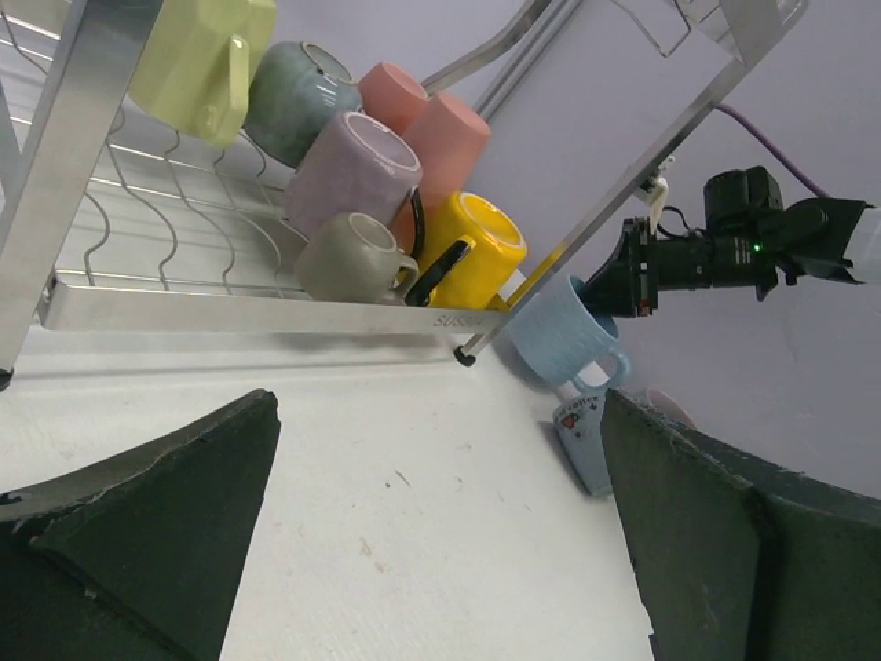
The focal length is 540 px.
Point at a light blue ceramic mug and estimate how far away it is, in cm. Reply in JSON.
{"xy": [558, 336], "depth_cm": 54.6}
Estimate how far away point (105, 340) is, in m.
0.303
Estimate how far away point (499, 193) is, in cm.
90.7
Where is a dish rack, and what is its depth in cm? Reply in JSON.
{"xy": [139, 227], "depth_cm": 37.9}
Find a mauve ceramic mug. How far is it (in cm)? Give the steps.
Location: (359, 168)
Opposite edges: (308, 153), (394, 217)
Size in pixels = √((394 - 308)² + (217 - 153)²) = 107 px
Actual size ≈ 8.0 cm
Distance = focal length · actual size / size in pixels = 540 · 8.0 / 107 = 40.4 cm
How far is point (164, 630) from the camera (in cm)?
9.0
